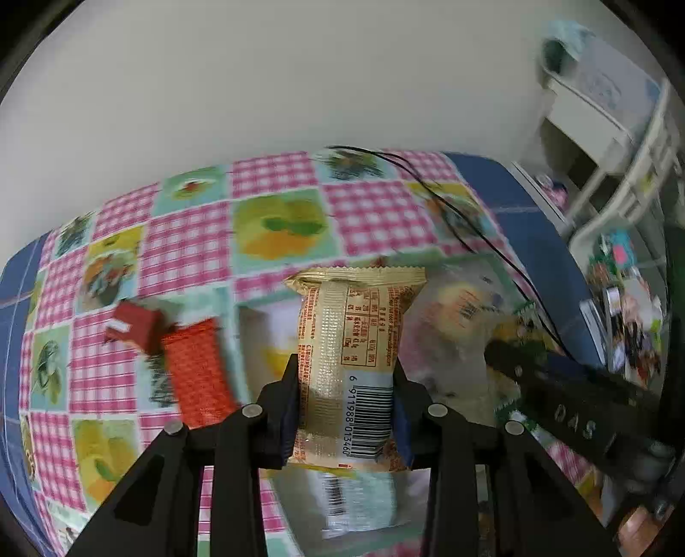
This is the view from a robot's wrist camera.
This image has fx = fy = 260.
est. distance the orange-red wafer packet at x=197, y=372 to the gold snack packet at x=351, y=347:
17 cm
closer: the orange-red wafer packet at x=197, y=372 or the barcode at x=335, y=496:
the barcode
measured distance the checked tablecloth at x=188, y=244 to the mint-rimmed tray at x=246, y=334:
14 cm
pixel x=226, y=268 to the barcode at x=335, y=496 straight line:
24 cm
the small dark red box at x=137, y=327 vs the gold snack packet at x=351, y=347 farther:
the small dark red box
